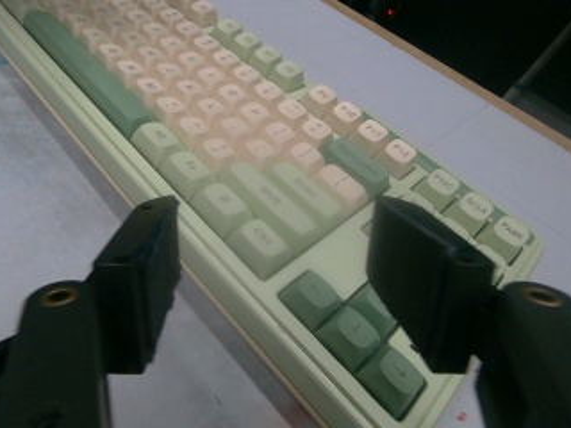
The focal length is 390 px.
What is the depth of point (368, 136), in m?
0.210
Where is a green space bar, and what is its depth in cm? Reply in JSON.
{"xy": [120, 104], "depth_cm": 18.9}
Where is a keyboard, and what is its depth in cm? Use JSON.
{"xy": [200, 118], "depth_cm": 20.1}
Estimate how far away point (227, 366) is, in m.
0.146
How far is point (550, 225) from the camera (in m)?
0.270
